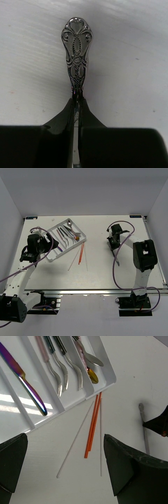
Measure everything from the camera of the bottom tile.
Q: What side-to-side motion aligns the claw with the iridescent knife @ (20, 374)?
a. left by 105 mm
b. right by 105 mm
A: a.
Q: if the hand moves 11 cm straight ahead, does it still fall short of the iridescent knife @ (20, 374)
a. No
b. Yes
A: b.
